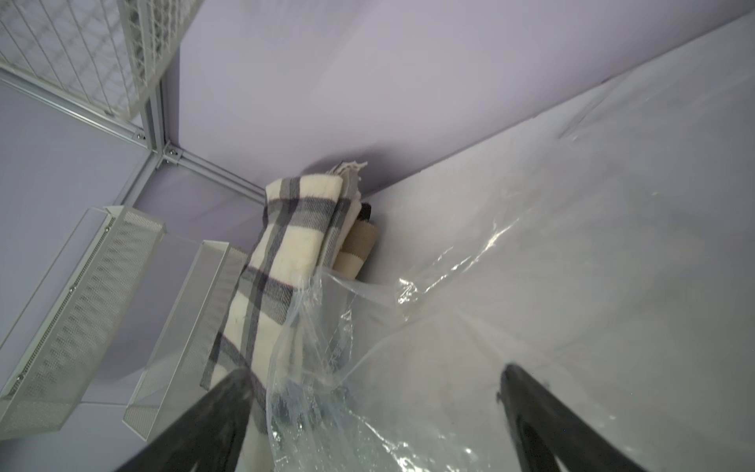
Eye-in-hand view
The scarf at column 294, row 229 lies roughly 33 cm from the fingertips.
